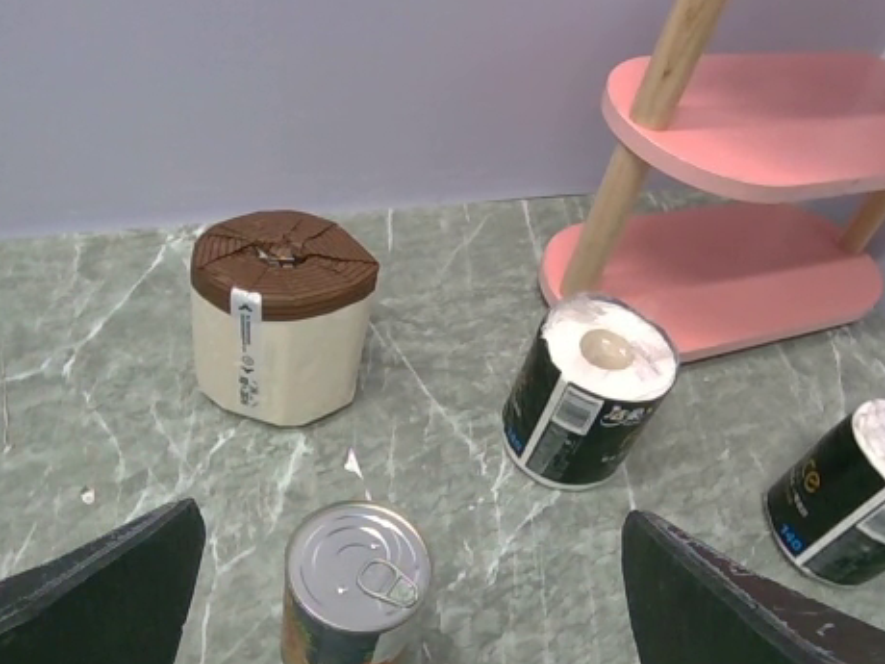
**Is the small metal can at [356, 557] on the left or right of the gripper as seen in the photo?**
Left

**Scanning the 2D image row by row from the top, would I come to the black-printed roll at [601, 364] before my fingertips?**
Yes

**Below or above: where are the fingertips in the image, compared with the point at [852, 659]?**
Above

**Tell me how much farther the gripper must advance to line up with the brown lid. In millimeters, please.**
325 millimetres

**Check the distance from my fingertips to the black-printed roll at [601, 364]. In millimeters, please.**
381 millimetres

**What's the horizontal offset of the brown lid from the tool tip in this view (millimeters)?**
Left by 97 millimetres

